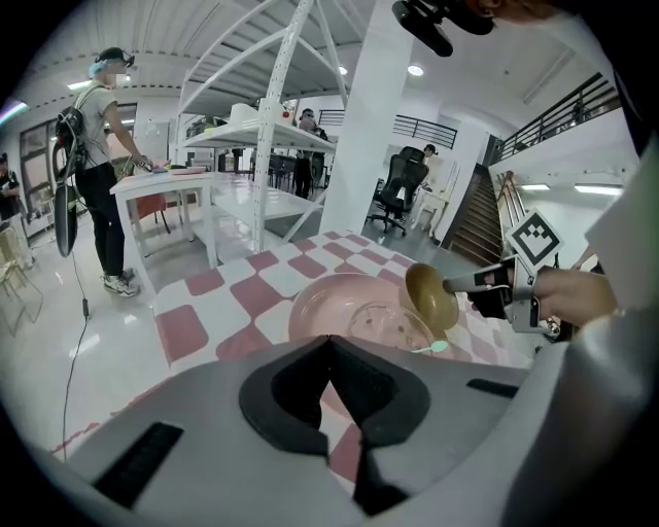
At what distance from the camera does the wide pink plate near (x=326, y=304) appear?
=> approximately 25.8 cm
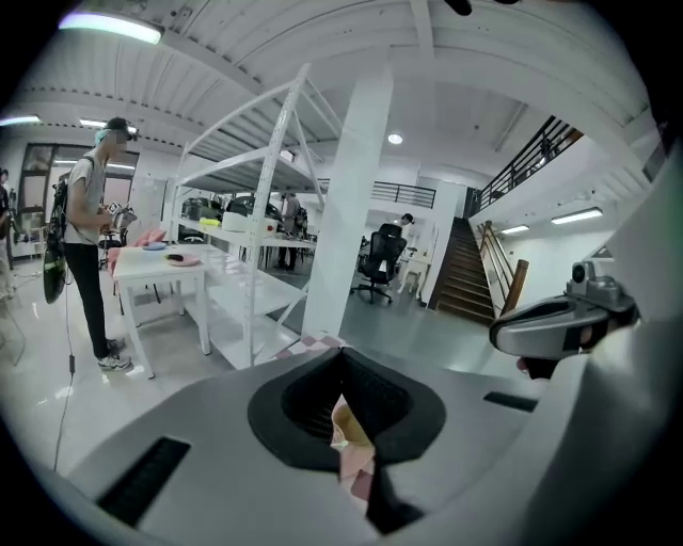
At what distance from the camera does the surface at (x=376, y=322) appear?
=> approximately 181.6 cm
